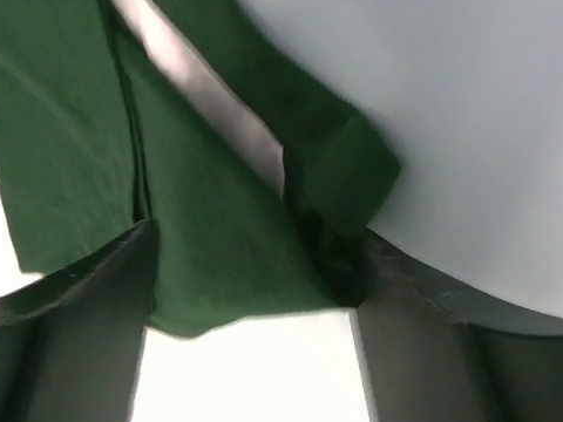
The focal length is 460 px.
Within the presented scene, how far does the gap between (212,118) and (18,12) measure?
0.349ft

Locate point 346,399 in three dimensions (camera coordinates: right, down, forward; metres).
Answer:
(0.032, 0.096, 0.235)

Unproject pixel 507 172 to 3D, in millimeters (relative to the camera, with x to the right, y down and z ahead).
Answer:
(69, -12, 143)

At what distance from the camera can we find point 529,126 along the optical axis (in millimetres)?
133

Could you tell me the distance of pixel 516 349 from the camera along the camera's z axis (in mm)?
61

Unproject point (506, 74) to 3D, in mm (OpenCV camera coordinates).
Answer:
(63, -38, 130)

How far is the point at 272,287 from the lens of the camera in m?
0.171

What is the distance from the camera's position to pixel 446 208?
0.158 metres

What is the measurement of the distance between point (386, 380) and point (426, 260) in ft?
0.223

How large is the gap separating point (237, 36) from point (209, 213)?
6.7 centimetres

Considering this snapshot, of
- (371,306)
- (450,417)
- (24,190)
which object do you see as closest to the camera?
(450,417)

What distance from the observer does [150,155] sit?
18.1 cm

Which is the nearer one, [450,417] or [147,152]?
[450,417]

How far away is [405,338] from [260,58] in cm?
9.8

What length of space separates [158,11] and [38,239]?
20.1cm

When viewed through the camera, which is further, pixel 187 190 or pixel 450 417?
pixel 187 190

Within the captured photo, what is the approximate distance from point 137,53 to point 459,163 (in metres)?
0.123

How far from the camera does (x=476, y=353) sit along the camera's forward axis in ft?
0.231

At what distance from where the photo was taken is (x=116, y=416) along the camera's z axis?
0.107 metres

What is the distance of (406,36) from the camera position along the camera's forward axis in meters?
0.138

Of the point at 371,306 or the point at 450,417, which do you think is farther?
the point at 371,306

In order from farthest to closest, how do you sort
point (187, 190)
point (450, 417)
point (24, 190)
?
point (24, 190) → point (187, 190) → point (450, 417)

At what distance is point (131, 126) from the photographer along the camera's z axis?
18.1 cm
